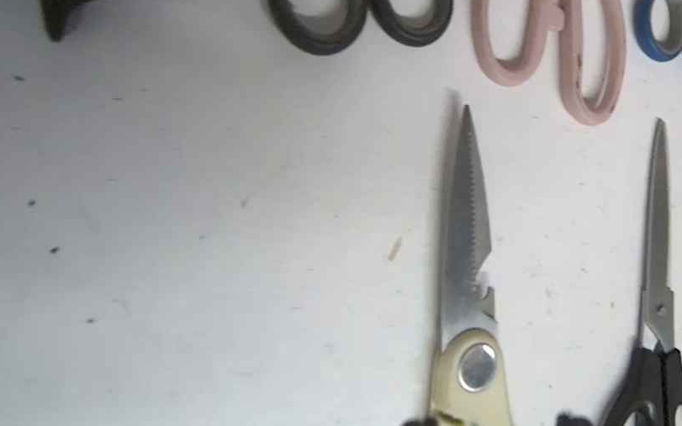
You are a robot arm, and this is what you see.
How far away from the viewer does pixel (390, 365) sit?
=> 205 mm
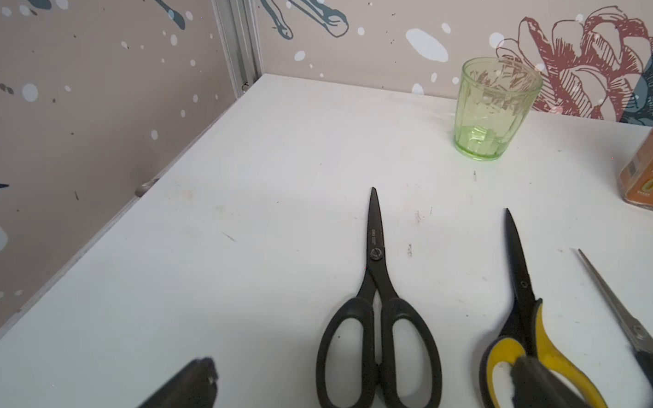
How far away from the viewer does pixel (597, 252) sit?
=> 224 mm
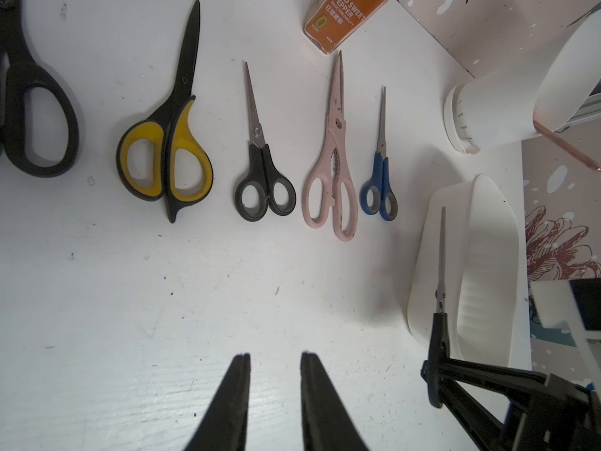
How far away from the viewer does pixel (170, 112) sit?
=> 186 mm
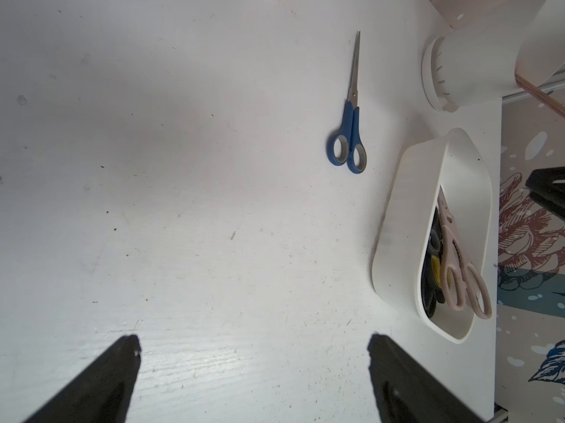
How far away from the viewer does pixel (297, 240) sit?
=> 270 mm
